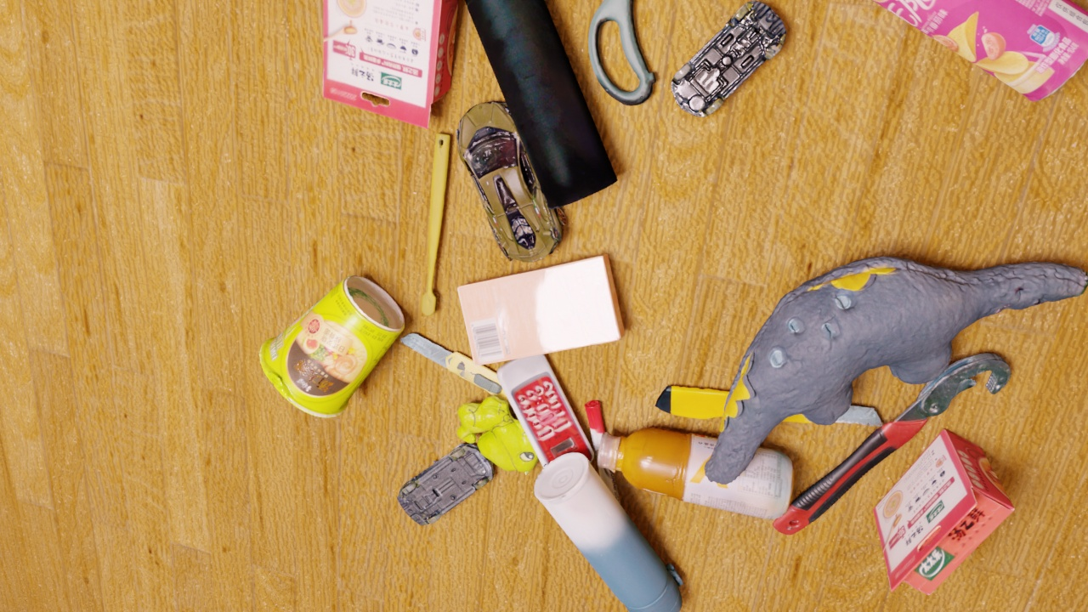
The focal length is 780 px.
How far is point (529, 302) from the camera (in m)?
0.765
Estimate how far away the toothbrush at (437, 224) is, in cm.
79.1
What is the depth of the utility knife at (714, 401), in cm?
76.7
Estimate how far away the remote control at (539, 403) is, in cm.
81.4
